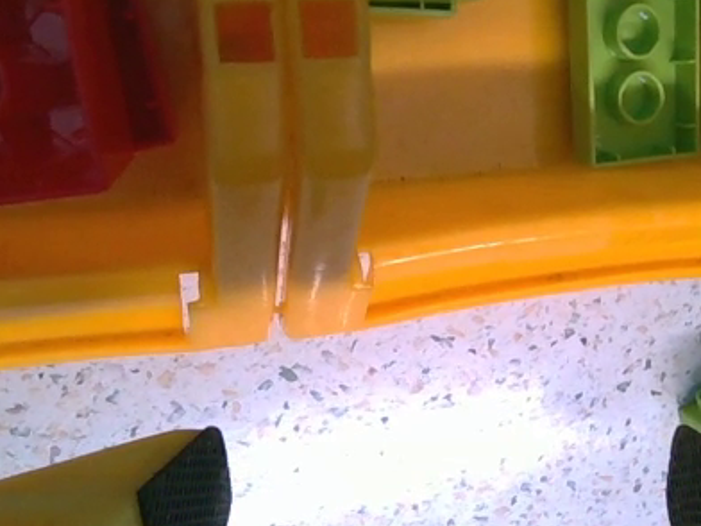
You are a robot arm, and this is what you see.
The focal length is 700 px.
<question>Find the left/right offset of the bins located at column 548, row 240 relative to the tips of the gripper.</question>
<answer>Right by 19 millimeters.</answer>
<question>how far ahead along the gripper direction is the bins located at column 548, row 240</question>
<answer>About 53 millimeters.</answer>
